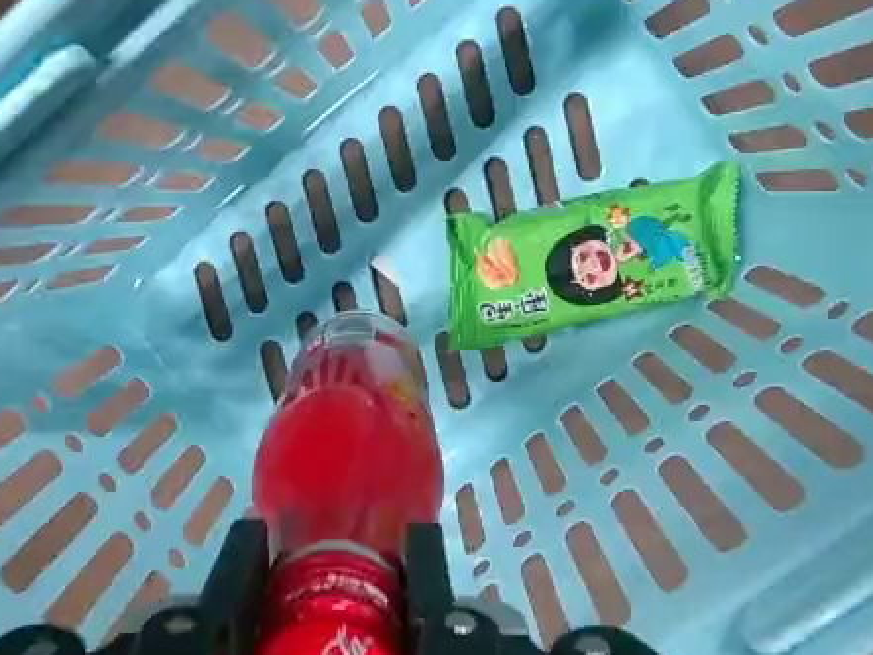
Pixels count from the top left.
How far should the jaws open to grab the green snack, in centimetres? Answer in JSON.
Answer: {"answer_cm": 4.9}
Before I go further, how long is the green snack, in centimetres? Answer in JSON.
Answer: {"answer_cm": 11.8}
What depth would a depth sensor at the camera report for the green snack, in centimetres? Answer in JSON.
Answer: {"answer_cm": 30.9}
